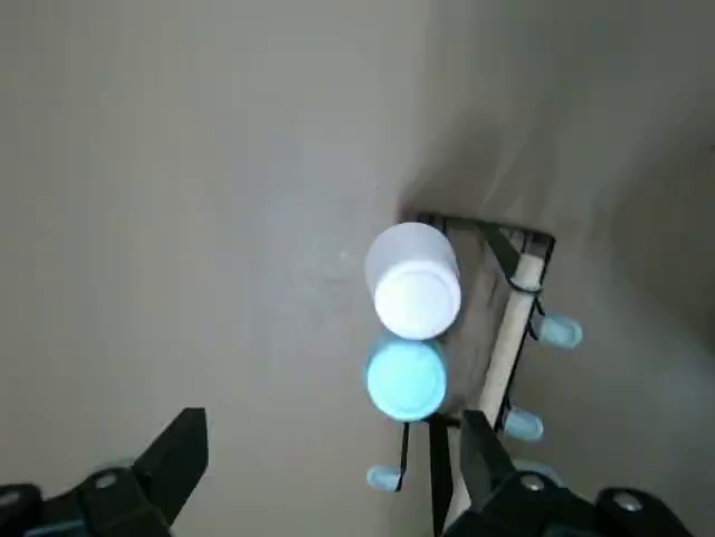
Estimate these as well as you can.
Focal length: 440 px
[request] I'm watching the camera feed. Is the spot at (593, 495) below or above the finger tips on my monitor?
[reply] below
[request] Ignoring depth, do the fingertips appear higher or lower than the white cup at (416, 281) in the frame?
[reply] lower
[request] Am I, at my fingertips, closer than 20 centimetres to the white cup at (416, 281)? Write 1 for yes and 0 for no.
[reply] 1
